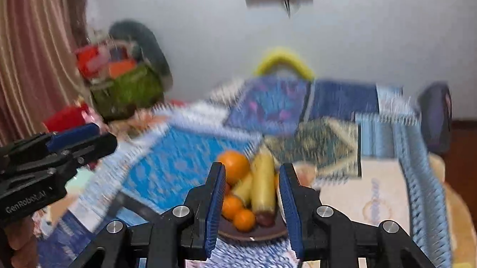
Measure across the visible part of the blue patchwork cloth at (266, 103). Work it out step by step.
True size ≈ 19.0 cm
Opposite edges: (240, 98), (303, 111)
Apparent size = √((303 - 240)² + (111 - 98)²) = 64 px
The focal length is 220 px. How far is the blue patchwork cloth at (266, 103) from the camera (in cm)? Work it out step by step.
Distance = focal length · true size / apparent size = 220 · 19.0 / 64 = 65.3 cm
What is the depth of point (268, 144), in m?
0.520
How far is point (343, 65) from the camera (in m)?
1.292
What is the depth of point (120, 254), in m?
0.050
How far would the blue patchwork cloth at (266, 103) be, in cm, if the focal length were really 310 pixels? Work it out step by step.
Distance = focal length · true size / apparent size = 310 · 19.0 / 64 = 92.0 cm
